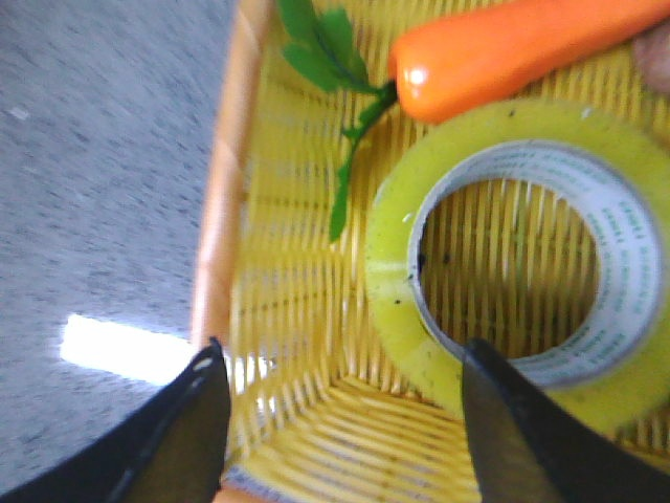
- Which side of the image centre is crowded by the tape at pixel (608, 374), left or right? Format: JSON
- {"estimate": "right"}
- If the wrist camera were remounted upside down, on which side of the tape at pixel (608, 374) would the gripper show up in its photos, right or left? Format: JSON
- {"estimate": "right"}
